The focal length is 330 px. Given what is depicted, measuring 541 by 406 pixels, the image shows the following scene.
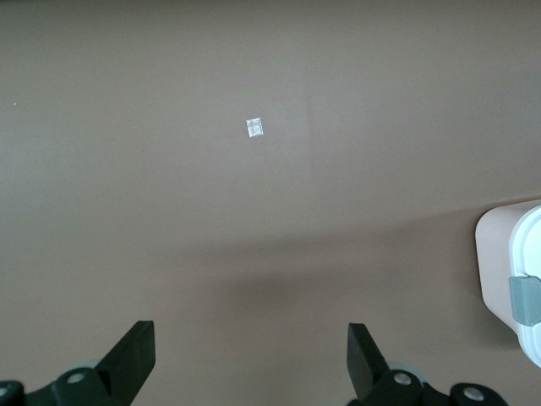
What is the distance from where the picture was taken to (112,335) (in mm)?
604

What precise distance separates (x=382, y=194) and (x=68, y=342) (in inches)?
25.06

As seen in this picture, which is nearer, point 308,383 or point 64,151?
point 64,151

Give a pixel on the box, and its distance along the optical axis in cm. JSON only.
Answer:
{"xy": [512, 271], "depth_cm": 42.8}

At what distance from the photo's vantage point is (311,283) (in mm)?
584

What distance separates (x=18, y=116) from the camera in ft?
1.807

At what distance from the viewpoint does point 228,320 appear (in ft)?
1.955

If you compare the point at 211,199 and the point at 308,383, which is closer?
the point at 211,199

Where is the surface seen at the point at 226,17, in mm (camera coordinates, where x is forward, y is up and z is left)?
(523, 304, 74)

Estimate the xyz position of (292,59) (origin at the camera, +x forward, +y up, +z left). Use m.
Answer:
(0.528, 0.238, -0.032)

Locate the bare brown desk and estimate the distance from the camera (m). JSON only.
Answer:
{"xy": [169, 211], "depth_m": 0.568}

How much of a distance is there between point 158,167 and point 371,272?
1.358ft

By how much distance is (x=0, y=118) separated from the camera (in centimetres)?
55.3

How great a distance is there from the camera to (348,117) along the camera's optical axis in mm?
541

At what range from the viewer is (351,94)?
0.537m

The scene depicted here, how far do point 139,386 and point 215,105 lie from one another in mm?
474

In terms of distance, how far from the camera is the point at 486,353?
59.4 centimetres

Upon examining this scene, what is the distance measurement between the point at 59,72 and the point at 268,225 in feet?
1.420
